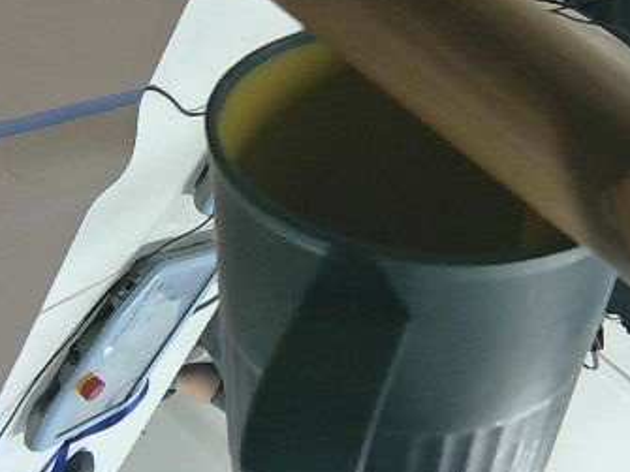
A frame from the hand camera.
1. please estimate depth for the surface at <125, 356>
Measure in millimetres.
Approximately 1123 mm.
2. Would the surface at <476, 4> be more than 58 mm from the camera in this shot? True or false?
True.
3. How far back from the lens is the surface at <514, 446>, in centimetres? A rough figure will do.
Approximately 17 cm.
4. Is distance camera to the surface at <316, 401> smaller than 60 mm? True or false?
False.
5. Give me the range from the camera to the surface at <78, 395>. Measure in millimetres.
It's roughly 1074 mm from the lens.
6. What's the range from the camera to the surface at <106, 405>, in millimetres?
Somewhere near 1203 mm.
